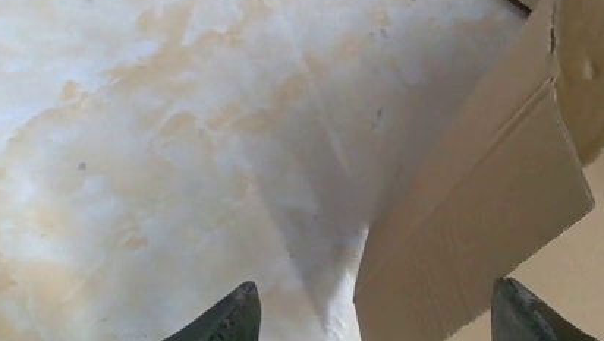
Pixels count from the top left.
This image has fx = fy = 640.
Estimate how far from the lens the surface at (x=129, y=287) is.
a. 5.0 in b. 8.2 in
b. 8.2 in

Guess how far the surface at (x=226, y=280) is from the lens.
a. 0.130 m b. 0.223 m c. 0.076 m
b. 0.223 m

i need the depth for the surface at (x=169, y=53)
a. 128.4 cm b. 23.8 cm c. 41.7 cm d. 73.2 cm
b. 23.8 cm

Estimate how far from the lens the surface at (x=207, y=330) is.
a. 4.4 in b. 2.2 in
a. 4.4 in

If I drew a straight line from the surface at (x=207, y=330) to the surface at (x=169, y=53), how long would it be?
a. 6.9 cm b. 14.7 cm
b. 14.7 cm

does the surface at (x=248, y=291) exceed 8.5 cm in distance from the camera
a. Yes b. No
a. Yes

